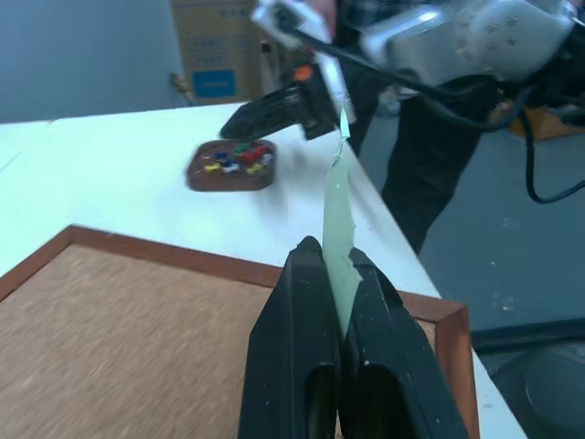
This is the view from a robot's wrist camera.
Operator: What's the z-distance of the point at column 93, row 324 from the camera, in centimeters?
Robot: ~21.1 cm
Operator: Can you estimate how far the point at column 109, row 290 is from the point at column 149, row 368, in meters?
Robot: ~0.072 m
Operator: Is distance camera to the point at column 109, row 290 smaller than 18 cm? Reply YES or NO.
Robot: NO
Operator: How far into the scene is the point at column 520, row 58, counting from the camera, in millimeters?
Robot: ~254 mm
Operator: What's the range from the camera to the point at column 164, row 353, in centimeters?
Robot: ~19.3 cm
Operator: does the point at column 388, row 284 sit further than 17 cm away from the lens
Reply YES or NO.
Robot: NO
